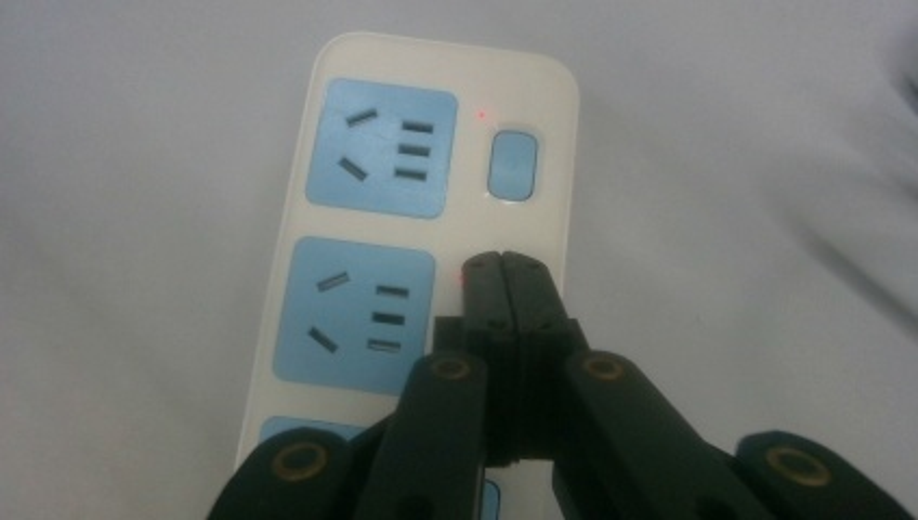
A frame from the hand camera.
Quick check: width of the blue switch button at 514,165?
1.2 centimetres
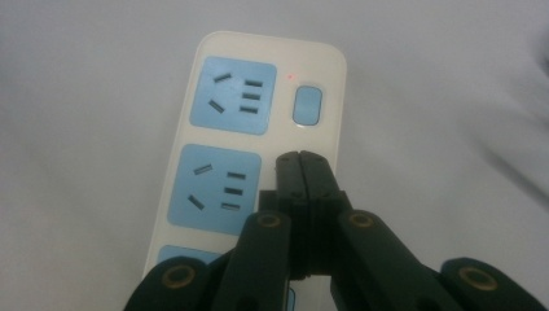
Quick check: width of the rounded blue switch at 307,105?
1.2 centimetres
